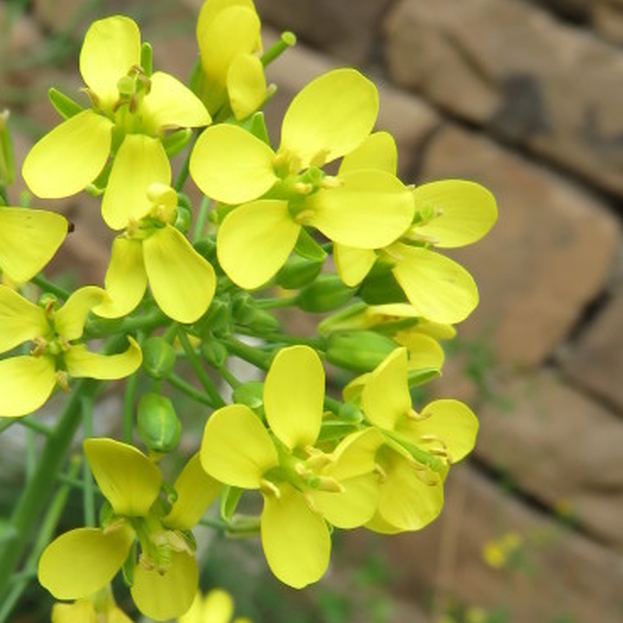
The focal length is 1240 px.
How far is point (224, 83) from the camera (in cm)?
11.0
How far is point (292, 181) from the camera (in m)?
0.10
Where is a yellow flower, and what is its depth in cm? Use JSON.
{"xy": [293, 466], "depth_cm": 9.8}
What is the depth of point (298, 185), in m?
0.10
